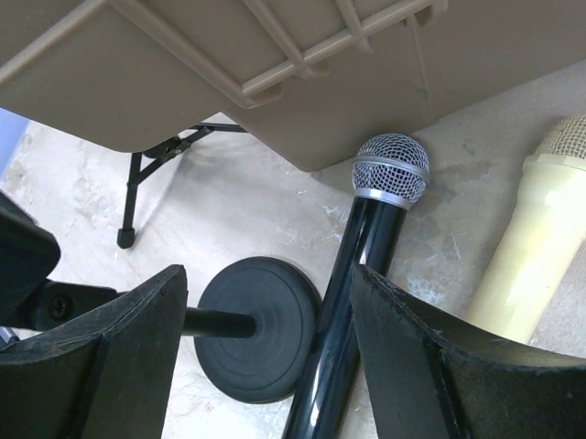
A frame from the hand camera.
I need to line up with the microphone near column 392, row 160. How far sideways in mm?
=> right 78 millimetres
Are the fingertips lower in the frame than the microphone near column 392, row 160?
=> yes
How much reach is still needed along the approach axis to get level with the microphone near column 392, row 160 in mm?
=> 114 millimetres
